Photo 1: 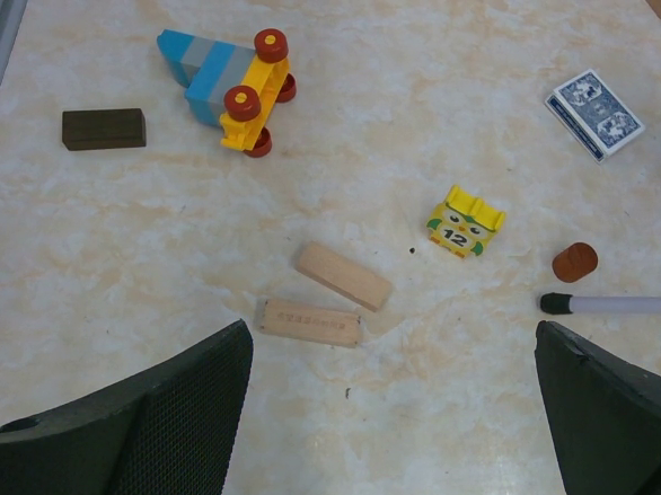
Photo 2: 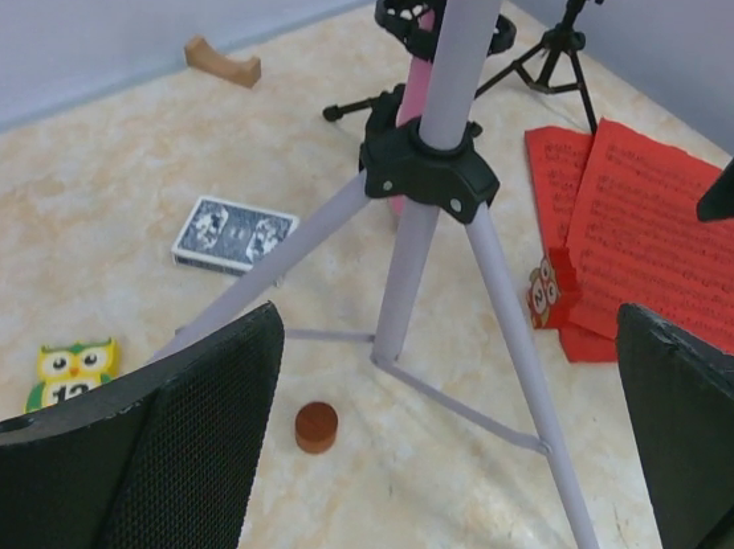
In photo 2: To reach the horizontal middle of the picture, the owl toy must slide right.
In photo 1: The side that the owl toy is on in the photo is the right.
